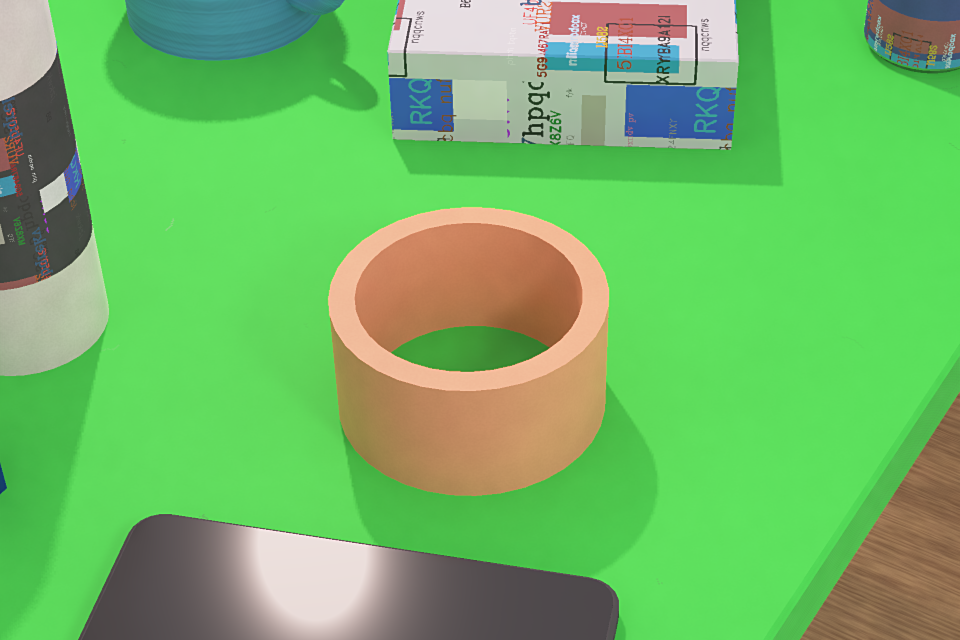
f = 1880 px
In this picture, how far from the camera is point (946, 596) in cm? Number only. Answer: 170.2
In this picture, how far from the camera is point (235, 261) in cm? Number only. Answer: 71.6
In this picture, how far from the camera is point (184, 519) in cm? Number only. Answer: 60.5
In this picture, how far from the camera is point (22, 15) in cm? Number only. Answer: 58.9
